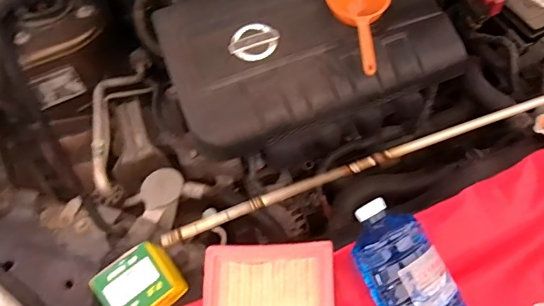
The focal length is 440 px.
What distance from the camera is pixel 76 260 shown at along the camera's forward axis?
2.222ft

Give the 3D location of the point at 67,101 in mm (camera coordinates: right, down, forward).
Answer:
(-362, -99, 862)

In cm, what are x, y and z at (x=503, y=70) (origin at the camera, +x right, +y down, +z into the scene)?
(47.5, -16.7, 82.4)

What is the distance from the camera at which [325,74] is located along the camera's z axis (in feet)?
2.298

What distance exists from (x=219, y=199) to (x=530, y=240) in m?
0.513

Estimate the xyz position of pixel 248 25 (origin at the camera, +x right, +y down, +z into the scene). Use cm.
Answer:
(-3.6, -21.5, 73.3)

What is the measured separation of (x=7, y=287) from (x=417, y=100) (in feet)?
2.168

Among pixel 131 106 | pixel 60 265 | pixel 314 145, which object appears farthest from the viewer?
pixel 131 106

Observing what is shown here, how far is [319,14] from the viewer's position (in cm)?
75.3

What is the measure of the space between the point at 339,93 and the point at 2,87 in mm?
548

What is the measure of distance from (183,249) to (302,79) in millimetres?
303

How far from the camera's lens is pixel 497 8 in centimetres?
75.1

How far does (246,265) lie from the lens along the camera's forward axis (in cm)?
61.7

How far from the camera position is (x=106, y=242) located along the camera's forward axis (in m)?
0.694

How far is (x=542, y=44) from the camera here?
74.8 centimetres

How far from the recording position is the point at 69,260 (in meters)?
0.674

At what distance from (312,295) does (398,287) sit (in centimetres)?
11.4

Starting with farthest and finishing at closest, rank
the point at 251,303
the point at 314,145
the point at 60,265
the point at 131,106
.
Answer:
the point at 131,106 > the point at 314,145 > the point at 60,265 > the point at 251,303

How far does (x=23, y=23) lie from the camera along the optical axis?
0.802 metres

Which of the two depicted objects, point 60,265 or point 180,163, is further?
point 180,163

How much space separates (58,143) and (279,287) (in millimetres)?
499

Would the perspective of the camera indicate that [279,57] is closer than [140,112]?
Yes
